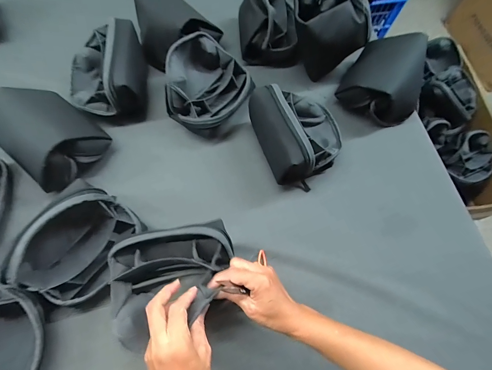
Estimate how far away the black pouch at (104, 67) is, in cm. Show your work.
Edges: (113, 18), (113, 116)
True span ~ 19.0 cm
Apparent span = 116 - 18 = 98 px
Focal length ~ 260 px
Distance = focal length * true span / apparent span = 260 * 19.0 / 98 = 50.4 cm
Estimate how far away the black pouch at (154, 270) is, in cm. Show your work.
Edges: (222, 220), (113, 329)
True span ~ 21.1 cm
Apparent span = sqrt((222 - 113)**2 + (329 - 220)**2) = 154 px
Distance = focal length * true span / apparent span = 260 * 21.1 / 154 = 35.6 cm
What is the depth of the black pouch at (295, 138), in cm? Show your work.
Edges: (276, 84), (277, 183)
True span ~ 17.7 cm
Apparent span = sqrt((277 - 276)**2 + (183 - 84)**2) = 99 px
Distance = focal length * true span / apparent span = 260 * 17.7 / 99 = 46.5 cm
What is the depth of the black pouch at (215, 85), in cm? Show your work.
Edges: (169, 47), (236, 111)
True span ~ 18.0 cm
Apparent span = sqrt((236 - 169)**2 + (111 - 47)**2) = 93 px
Distance = focal length * true span / apparent span = 260 * 18.0 / 93 = 50.3 cm
